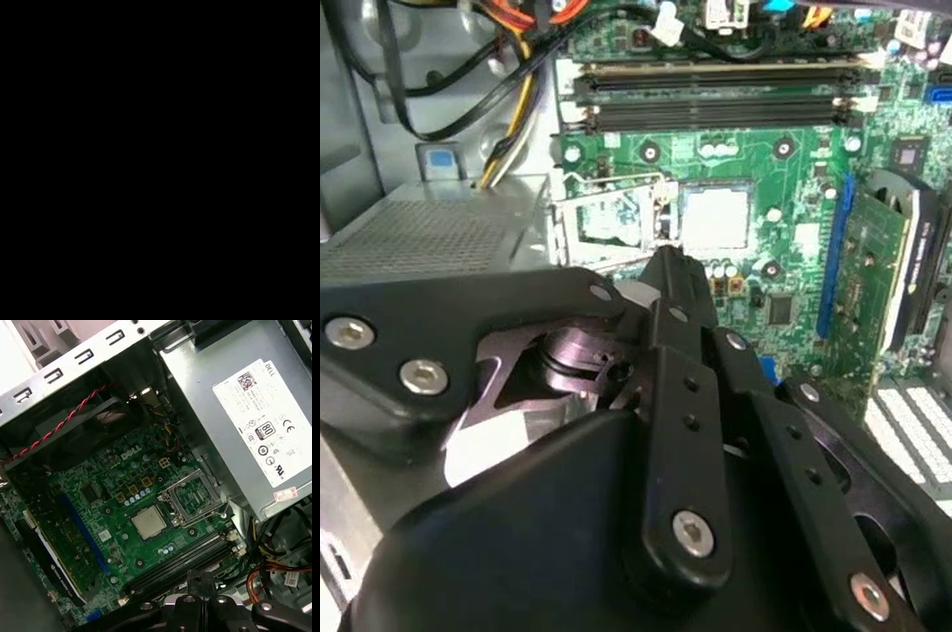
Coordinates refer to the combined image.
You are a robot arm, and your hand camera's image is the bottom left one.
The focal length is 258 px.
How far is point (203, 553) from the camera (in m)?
0.314
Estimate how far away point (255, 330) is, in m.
0.166
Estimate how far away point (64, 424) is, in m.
0.168
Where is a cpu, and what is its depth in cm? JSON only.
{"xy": [148, 524], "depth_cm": 31.0}
